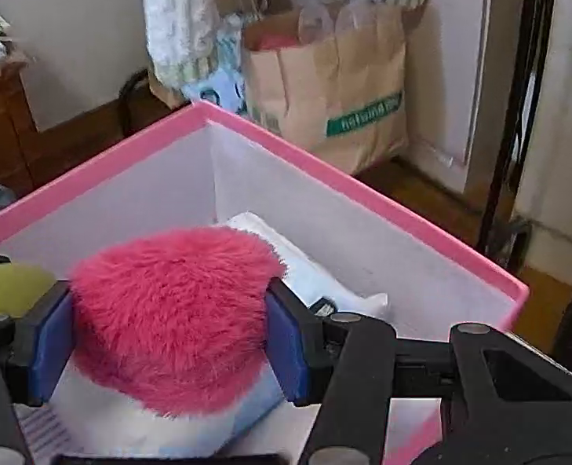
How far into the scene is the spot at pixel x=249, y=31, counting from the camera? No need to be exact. around 111 cm
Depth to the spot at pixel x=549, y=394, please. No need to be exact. around 8 cm
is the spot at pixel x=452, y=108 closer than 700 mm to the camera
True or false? false
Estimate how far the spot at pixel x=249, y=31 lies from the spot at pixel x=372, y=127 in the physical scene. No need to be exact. around 31 cm
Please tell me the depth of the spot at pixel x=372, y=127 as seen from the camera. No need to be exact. around 111 cm
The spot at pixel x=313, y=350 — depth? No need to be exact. around 11 cm
